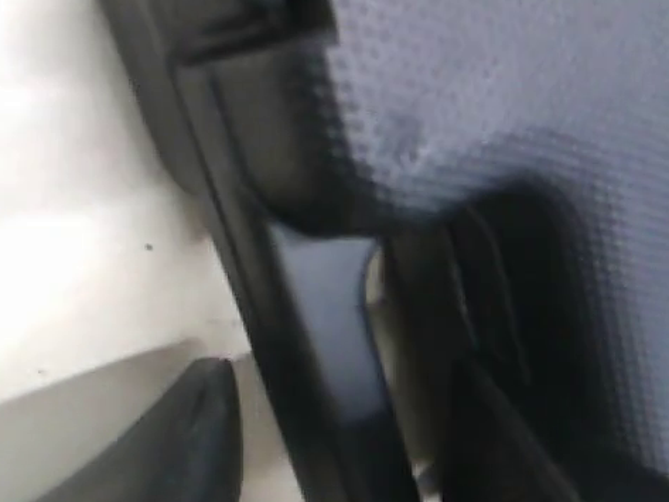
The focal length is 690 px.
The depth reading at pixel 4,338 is 11.8 centimetres.
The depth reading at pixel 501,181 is 9.6 centimetres.
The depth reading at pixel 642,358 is 11.8 centimetres.
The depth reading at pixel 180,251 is 13.2 centimetres.
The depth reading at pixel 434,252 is 13.1 centimetres.
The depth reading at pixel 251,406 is 14.4 centimetres.
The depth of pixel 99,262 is 12.5 centimetres.
